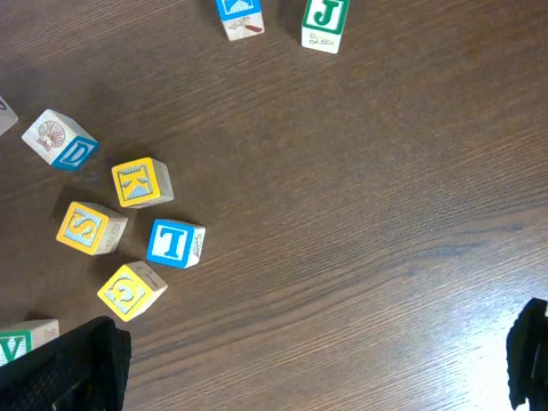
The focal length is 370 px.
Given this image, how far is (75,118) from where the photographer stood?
31.3 cm

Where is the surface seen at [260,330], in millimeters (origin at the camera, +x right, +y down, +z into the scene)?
(-10, 98, 293)

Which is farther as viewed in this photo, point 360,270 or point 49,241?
point 49,241

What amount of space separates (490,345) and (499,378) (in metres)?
0.027

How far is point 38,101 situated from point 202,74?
0.451ft

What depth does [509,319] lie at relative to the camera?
0.278 m

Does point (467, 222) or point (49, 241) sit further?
point (49, 241)

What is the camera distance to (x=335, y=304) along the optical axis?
28.9 centimetres

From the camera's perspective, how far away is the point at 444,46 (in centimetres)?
29.3

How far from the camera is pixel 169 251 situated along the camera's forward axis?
0.885ft

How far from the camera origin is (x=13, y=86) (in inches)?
12.54

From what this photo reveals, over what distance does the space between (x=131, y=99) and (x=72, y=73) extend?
5.5 centimetres

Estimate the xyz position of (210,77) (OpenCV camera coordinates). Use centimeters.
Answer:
(-5.1, -10.5, 30.6)

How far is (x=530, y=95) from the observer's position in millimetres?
285

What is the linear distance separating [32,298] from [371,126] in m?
0.305

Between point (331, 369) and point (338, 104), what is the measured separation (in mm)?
211

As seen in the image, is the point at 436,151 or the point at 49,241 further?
the point at 49,241

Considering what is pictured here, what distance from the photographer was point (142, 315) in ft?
0.986

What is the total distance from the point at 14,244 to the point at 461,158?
0.367 m

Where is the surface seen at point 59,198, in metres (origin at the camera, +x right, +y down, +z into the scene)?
(-0.172, -0.006, 0.310)

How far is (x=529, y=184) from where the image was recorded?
11.10 inches
